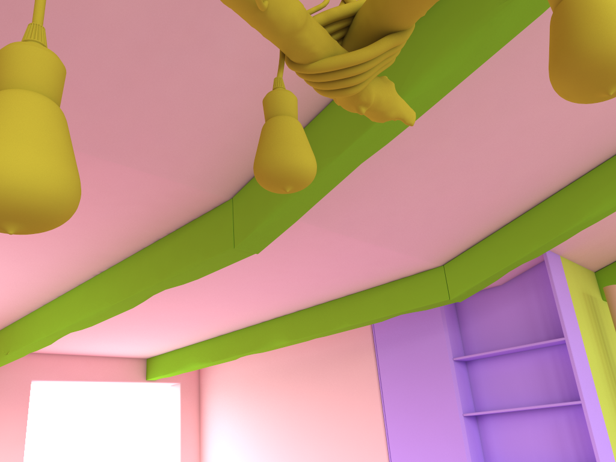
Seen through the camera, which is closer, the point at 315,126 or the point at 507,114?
the point at 315,126

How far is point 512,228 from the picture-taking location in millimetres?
3741

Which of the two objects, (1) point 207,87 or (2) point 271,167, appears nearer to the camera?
(2) point 271,167

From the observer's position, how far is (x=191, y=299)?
437 centimetres

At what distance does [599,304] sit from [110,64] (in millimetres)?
4778

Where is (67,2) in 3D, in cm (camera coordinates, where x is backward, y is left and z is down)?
(-165, 75, -73)

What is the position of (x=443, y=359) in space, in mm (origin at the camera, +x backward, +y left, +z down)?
(-4764, -1211, 1092)

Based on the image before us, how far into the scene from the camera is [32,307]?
13.8 feet

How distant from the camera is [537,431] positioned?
170 inches

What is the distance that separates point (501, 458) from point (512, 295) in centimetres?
138

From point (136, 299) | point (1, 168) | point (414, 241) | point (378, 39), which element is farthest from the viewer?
point (414, 241)

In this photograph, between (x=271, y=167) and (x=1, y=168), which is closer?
(x=1, y=168)

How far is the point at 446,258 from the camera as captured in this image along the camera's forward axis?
399 centimetres

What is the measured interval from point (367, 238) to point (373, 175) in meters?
0.65

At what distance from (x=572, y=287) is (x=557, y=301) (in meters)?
0.47

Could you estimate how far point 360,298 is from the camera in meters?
4.57

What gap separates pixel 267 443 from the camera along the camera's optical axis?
6119mm

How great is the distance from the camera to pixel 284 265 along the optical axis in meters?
3.75

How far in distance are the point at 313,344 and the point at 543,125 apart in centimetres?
374

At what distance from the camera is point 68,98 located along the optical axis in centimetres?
194

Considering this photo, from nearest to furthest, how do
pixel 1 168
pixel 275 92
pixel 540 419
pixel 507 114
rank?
pixel 1 168 → pixel 275 92 → pixel 507 114 → pixel 540 419

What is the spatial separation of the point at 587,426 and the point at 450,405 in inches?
41.4

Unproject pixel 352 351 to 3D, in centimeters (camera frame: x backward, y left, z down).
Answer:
(-553, -46, 118)
